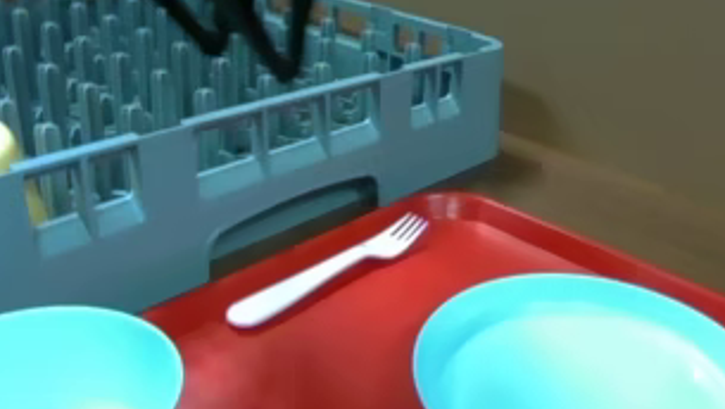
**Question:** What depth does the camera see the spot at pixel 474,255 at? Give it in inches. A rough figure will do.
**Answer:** ~20 in.

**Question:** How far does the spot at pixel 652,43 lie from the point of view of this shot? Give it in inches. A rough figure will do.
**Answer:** ~24 in.

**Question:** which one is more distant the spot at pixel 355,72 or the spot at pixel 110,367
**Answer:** The spot at pixel 355,72.

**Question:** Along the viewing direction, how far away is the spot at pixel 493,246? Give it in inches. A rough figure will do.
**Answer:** ~21 in.

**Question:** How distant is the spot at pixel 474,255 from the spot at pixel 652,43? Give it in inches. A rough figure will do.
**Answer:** ~10 in.

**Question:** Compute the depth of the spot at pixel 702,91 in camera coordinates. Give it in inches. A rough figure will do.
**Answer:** ~23 in.

